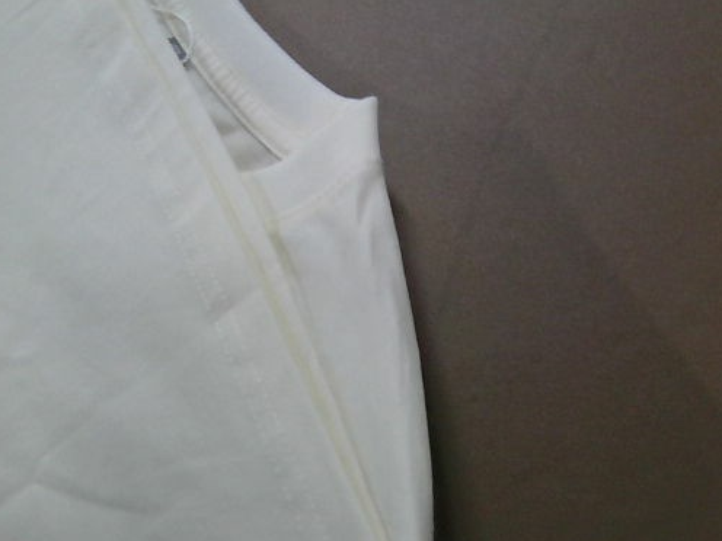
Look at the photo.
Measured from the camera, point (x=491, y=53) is 24 centimetres away.
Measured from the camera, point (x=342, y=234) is 23 centimetres away.
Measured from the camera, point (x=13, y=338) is 25 centimetres away.
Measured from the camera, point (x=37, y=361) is 25 centimetres away.
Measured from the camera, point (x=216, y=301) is 24 centimetres away.
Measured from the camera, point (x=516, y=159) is 23 centimetres away.
